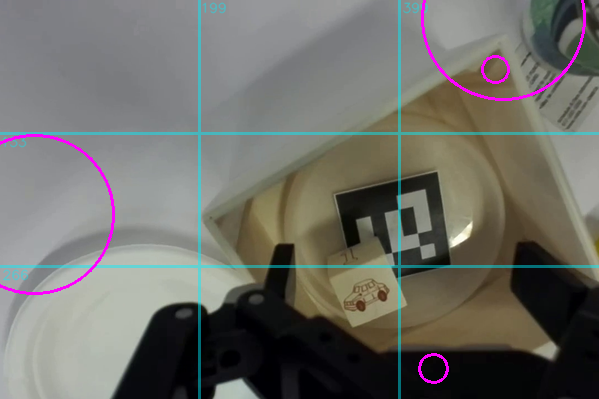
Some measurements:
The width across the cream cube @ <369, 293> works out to 0.031 metres.
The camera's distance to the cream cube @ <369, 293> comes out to 0.203 metres.
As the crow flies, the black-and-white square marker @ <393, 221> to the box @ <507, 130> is 0.069 metres.
